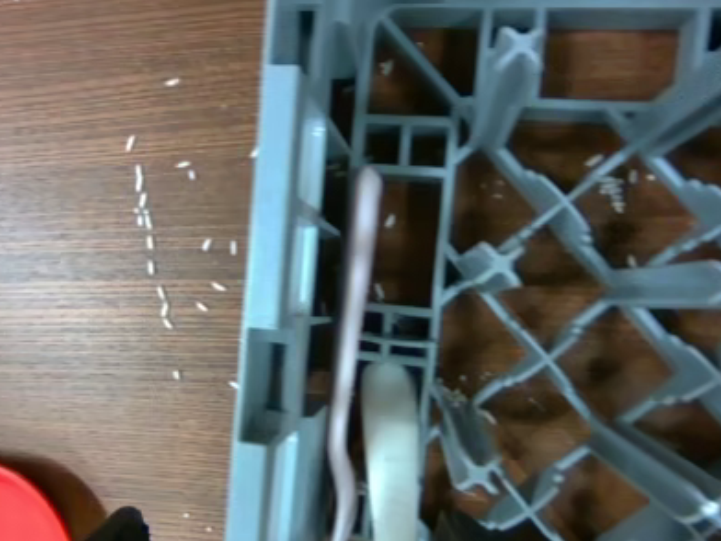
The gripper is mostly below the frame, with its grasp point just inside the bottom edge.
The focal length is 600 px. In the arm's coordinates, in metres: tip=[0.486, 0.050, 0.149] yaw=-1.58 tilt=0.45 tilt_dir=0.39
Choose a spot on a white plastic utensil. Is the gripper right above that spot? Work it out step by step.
White plastic utensil: at (389, 387)
Going straight down, the gripper lands at: (357, 406)
Offset right in the image: about 0.012 m
Offset up in the image: about 0.007 m
Image right, in the arm's axes = (cos(yaw), sin(yaw)) = (cos(-1.58), sin(-1.58)) = (-0.009, -1.000)
Image up, in the arm's axes = (-sin(yaw), cos(yaw)) = (1.000, -0.009)
Move = offset right * image right + offset up * image up = 0.012 * (-0.009, -1.000) + 0.007 * (1.000, -0.009) = (0.007, -0.012) m
Goal = tip + move = (0.486, 0.050) + (0.007, -0.012) = (0.493, 0.038) m
Length of the move = sqrt(0.007^2 + (-0.012)^2) = 0.014 m
Lined up (within 0.02 m)? 0.014 < 0.02, so yes
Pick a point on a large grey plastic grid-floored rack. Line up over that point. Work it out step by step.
Large grey plastic grid-floored rack: at (650, 286)
Going straight down, the gripper lands at: (357, 406)
Offset right in the image: about 0.104 m
Offset up in the image: about 0.046 m
Image right, in the arm's axes = (cos(yaw), sin(yaw)) = (cos(-1.58), sin(-1.58)) = (-0.009, -1.000)
Image up, in the arm's axes = (-sin(yaw), cos(yaw)) = (1.000, -0.009)
Move = offset right * image right + offset up * image up = 0.104 * (-0.009, -1.000) + 0.046 * (1.000, -0.009) = (0.045, -0.104) m
Goal = tip + move = (0.486, 0.050) + (0.045, -0.104) = (0.531, -0.054) m
Length of the move = sqrt(0.045^2 + (-0.104)^2) = 0.113 m
Lined up before moving (within 0.02 m)? 0.113 >= 0.02, so no
